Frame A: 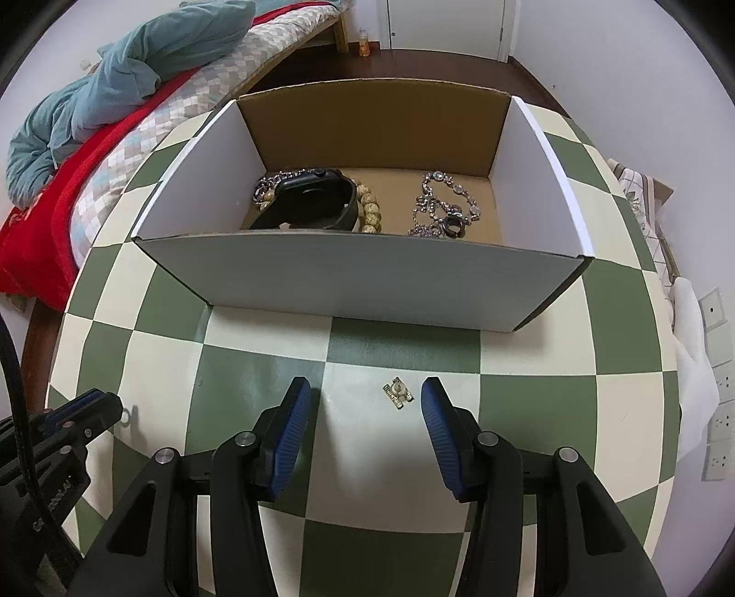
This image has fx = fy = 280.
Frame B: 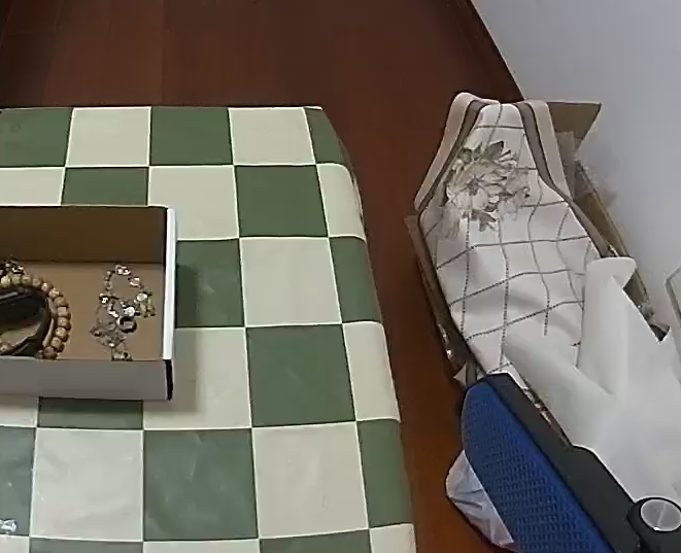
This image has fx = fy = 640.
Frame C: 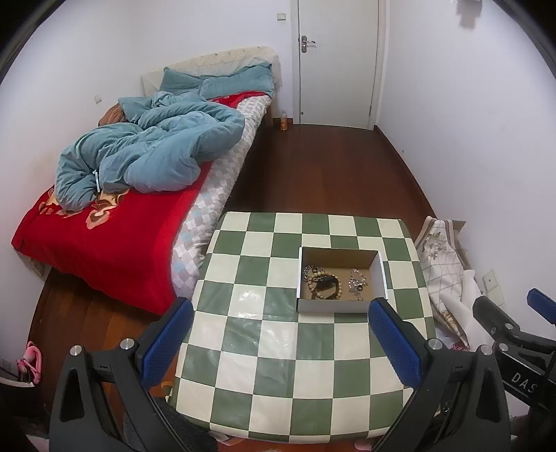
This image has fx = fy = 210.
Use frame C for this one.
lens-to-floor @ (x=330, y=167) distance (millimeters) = 1581
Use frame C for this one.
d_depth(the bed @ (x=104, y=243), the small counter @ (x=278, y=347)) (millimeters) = 123
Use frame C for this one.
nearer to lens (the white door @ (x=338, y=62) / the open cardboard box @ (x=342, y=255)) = open cardboard box
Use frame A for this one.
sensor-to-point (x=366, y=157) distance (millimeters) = 176
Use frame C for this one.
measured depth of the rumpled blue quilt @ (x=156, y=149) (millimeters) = 569
